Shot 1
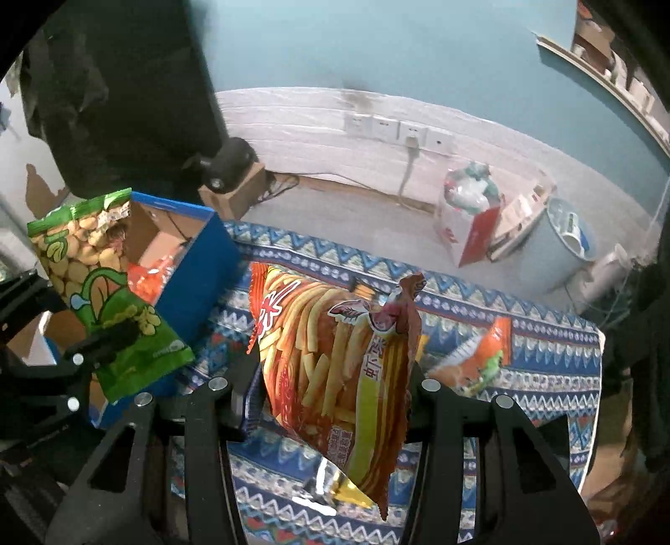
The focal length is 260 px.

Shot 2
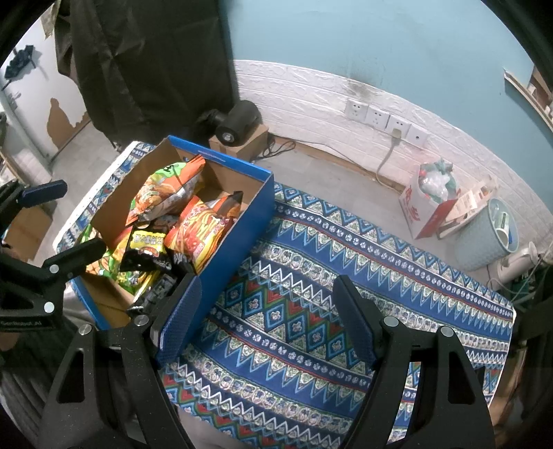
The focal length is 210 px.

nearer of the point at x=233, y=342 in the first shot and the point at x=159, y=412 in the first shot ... The point at x=159, y=412 in the first shot.
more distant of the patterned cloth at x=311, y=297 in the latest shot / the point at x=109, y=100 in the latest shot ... The point at x=109, y=100 in the latest shot.
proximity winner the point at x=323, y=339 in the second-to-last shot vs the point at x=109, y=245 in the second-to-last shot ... The point at x=323, y=339 in the second-to-last shot.
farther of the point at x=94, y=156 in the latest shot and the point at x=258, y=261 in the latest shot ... The point at x=94, y=156 in the latest shot.
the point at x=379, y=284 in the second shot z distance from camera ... 31 centimetres.
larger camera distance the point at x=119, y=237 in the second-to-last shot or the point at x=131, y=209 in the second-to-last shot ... The point at x=131, y=209 in the second-to-last shot.
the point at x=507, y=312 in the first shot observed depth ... 30 centimetres.
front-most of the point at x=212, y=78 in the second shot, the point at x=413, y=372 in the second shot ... The point at x=413, y=372 in the second shot.
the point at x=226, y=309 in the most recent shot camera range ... 30 centimetres.
